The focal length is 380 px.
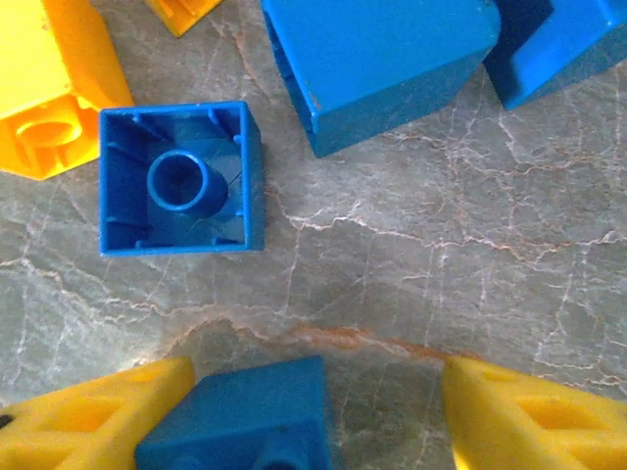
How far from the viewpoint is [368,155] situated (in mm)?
103

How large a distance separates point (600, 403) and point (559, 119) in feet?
0.235

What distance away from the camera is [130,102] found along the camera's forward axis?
102mm

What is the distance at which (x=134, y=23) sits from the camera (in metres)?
0.107

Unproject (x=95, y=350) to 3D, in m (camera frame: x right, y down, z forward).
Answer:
(-0.059, 0.031, 0.100)

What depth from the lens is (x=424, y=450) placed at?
0.097m

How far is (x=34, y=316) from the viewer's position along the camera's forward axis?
0.101 metres

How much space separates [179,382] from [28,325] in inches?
2.00

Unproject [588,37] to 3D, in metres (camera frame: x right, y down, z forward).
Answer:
(0.050, -0.036, 0.070)

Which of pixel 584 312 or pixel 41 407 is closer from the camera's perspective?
pixel 41 407

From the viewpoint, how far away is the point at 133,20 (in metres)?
0.107

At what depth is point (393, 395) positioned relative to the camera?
0.323ft

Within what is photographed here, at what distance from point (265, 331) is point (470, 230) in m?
0.060

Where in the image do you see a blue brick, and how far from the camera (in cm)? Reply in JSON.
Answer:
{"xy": [240, 416], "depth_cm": 6.7}

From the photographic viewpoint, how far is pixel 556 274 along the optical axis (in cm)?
10.0

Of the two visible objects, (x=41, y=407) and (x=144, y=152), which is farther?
(x=144, y=152)

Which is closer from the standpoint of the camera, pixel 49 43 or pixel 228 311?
pixel 49 43

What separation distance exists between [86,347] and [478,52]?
116mm
